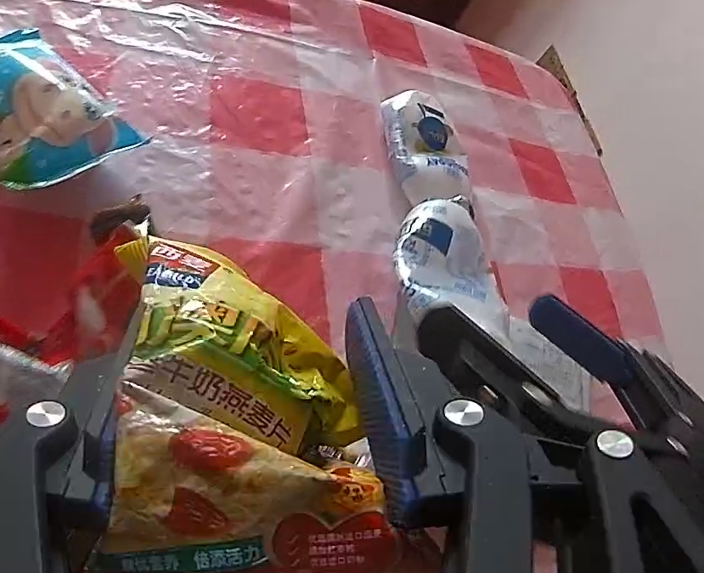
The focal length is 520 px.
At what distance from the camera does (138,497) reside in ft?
0.259

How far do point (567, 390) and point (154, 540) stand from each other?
0.809ft

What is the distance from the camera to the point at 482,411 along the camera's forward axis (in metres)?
0.085

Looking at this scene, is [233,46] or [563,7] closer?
[233,46]

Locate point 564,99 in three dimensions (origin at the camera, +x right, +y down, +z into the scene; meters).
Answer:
(0.213, -0.169, 0.455)

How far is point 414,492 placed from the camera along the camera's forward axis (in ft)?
0.242

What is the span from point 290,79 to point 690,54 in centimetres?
84.1

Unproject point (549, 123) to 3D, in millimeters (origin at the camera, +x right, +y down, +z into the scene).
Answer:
(178, -132, 419)

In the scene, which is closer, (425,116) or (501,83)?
(425,116)

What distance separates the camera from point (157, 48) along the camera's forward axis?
26.5cm

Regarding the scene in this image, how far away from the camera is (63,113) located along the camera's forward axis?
0.182m

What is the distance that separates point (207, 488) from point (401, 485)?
3.2cm

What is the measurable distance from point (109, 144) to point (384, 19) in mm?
268

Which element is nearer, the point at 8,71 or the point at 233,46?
the point at 8,71

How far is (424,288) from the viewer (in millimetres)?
222

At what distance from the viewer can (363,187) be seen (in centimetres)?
28.6

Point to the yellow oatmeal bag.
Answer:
(228,419)

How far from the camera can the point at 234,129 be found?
0.865 ft
